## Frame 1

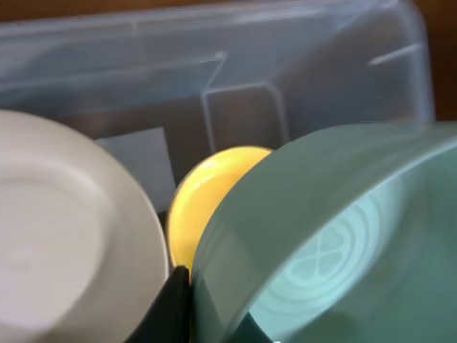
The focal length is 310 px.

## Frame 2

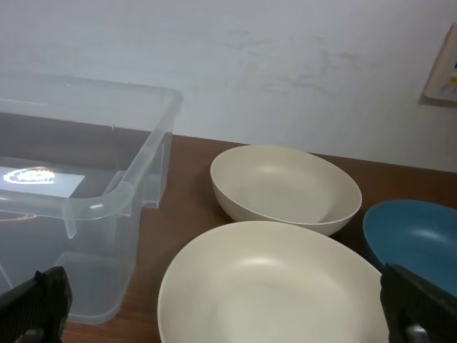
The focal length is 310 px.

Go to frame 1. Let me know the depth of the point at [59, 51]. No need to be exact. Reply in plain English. That's 134 millimetres.
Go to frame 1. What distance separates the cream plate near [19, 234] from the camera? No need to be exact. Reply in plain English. 213 millimetres from the camera.
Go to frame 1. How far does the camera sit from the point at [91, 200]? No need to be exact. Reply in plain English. I'd estimate 223 millimetres.
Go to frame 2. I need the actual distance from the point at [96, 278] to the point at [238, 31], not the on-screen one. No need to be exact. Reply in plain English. Close to 465 millimetres.
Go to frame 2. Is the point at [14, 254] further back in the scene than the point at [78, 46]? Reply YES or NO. NO
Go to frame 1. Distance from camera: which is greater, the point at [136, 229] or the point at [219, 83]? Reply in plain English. The point at [219, 83] is further.
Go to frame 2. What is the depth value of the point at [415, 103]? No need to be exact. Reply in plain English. The camera is 583 millimetres from the point at [415, 103].
